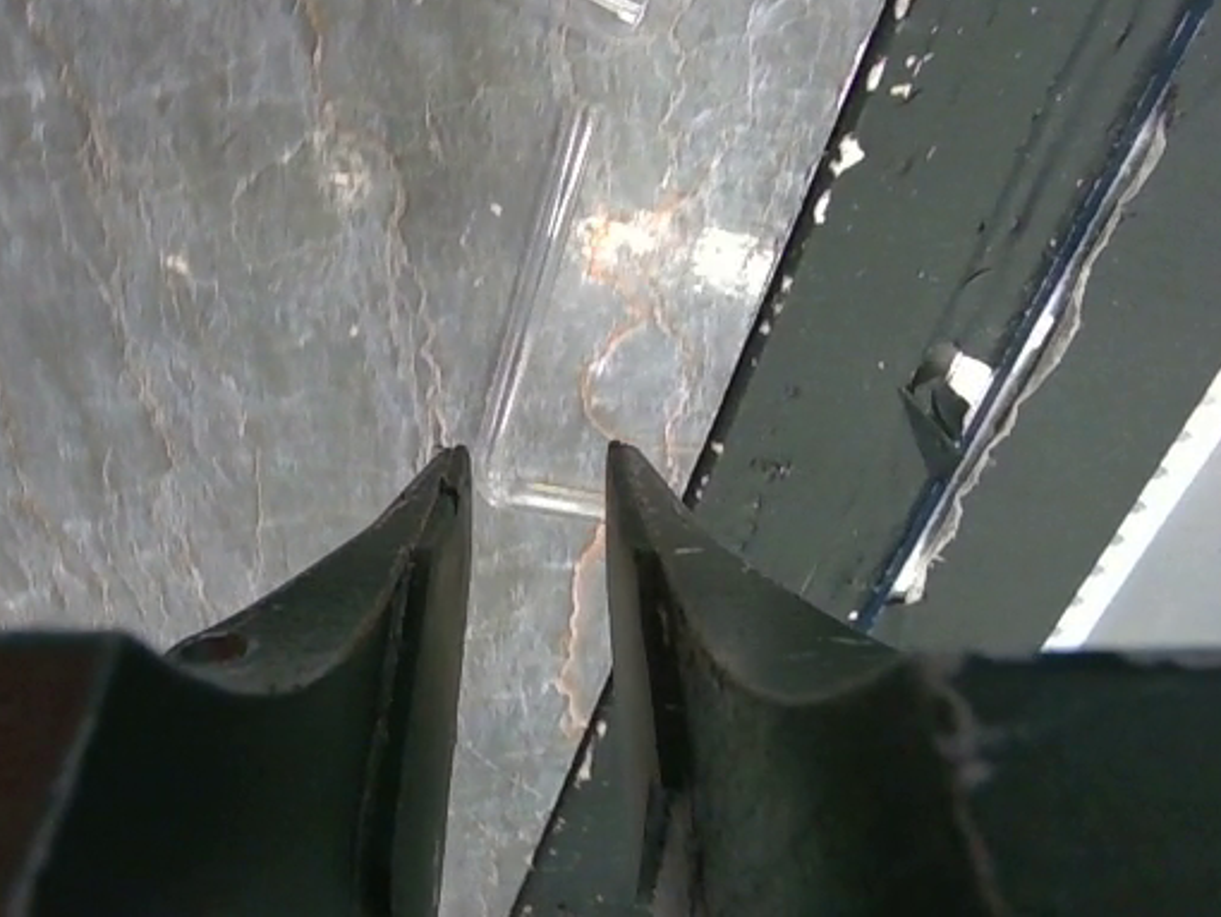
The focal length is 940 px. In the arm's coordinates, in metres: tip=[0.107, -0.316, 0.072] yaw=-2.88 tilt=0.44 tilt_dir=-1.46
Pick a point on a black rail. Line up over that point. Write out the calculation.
Black rail: pixel (1011, 199)
Going straight down, the gripper lands at: (518, 315)
Gap right in the image: about 0.109 m
Gap up in the image: about 0.024 m
Image right, in the arm's axes = (cos(yaw), sin(yaw)) = (cos(-2.88), sin(-2.88)) = (-0.966, -0.259)
Image up, in the arm's axes = (-sin(yaw), cos(yaw)) = (0.259, -0.966)
Move = gap right * image right + gap up * image up = 0.109 * (-0.966, -0.259) + 0.024 * (0.259, -0.966) = (-0.099, -0.051) m
Goal = tip + move = (0.107, -0.316) + (-0.099, -0.051) = (0.008, -0.367) m
Length of the move = sqrt((-0.099)^2 + (-0.051)^2) = 0.111 m
Lined up before moving (within 0.02 m)? 0.111 >= 0.02, so no
